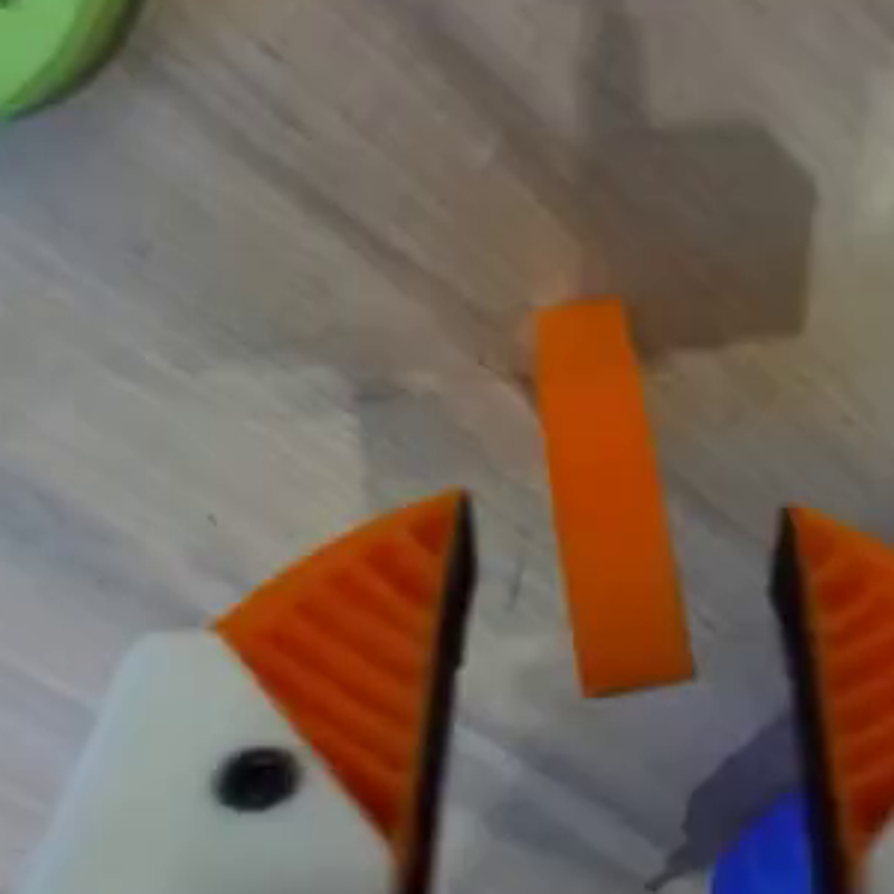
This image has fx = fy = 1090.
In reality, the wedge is 1.9 centimeters wide.
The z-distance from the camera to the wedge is 19.1 centimeters.
